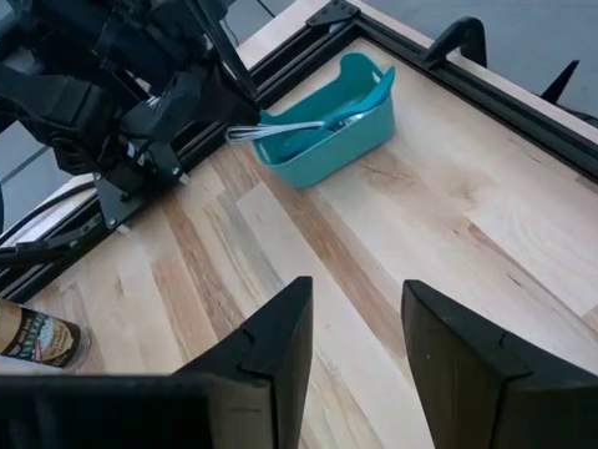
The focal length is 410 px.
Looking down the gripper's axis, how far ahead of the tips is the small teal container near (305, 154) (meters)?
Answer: 0.317
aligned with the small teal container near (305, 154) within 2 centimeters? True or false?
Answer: False
